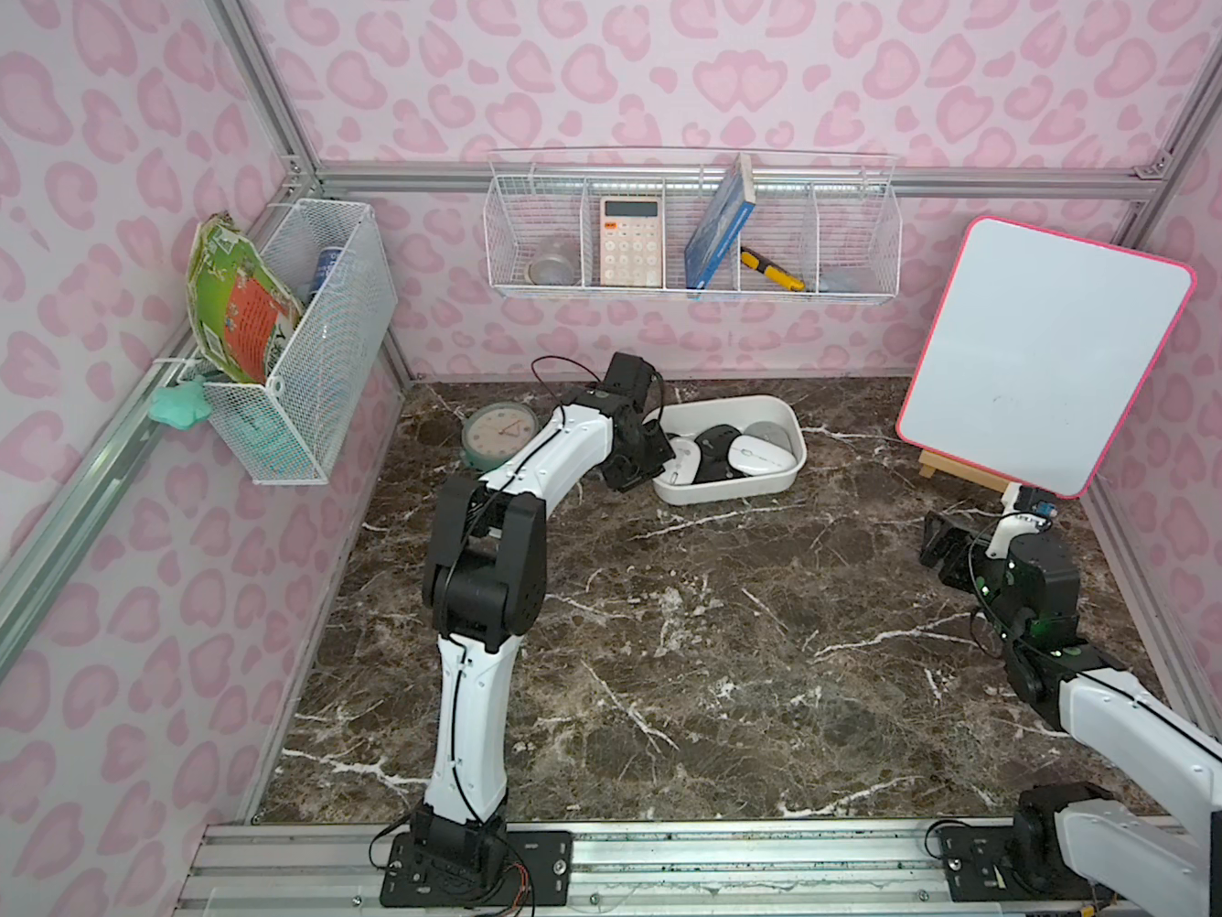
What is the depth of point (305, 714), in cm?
86.6
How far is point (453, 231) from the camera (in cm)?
105.8
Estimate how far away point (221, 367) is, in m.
0.673
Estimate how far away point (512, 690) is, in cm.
87.9
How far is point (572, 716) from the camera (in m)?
0.858
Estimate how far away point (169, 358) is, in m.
0.711
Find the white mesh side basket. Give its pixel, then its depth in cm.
(294, 427), 74.4 cm
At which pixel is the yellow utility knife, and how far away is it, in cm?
(770, 271), 99.1 cm
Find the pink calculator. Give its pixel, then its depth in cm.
(630, 225), 96.2 cm
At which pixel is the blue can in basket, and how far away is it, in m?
(326, 255), 0.895 m
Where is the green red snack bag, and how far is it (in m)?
(242, 314), 0.764 m
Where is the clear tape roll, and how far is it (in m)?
(547, 269), 0.996 m
